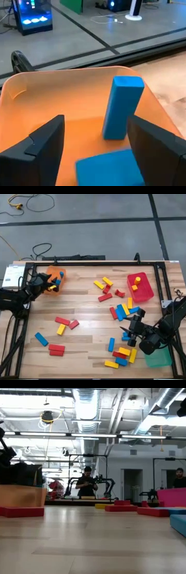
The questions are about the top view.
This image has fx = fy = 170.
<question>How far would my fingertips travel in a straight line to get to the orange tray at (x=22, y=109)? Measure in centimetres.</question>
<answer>Around 9.2 centimeters, I'd say.</answer>
